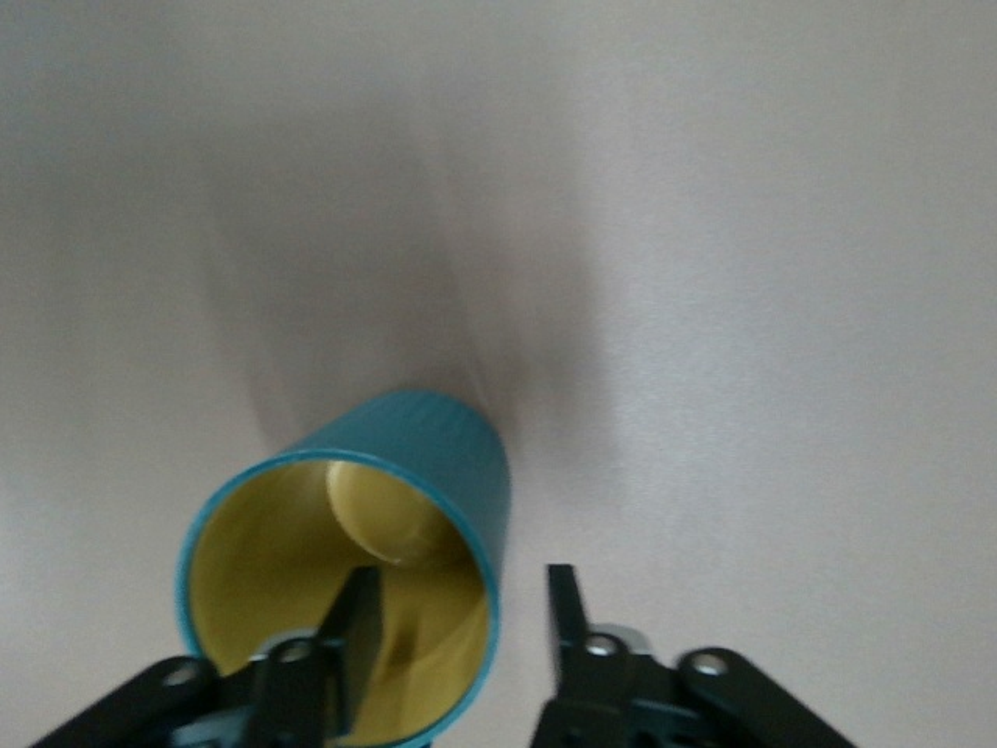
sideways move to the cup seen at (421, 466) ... 0.9 cm left
